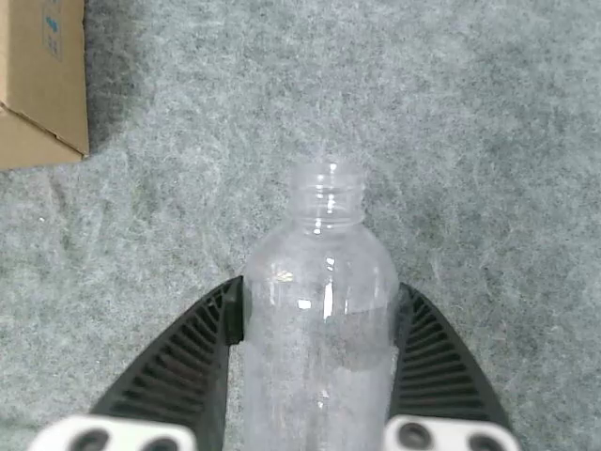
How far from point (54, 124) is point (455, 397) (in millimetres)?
162

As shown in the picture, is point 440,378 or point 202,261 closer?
point 440,378

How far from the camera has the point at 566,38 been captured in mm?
192

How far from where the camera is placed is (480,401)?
84 mm

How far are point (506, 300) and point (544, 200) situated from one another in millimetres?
46

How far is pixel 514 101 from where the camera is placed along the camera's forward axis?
189mm

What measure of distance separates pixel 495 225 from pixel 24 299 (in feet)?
0.662

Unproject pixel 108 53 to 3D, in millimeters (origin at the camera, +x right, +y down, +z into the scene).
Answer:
(-93, -79, 195)

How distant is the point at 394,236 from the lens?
181 millimetres

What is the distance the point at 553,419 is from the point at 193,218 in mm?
168

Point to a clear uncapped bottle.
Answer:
(319, 324)

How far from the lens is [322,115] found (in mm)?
189

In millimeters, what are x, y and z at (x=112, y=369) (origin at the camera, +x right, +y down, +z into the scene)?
(-82, 59, 176)

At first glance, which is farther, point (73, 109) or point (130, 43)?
point (130, 43)

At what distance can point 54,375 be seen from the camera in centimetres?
17.5

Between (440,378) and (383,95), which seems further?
(383,95)

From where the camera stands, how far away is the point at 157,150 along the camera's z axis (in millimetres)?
188

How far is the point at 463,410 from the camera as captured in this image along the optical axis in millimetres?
83
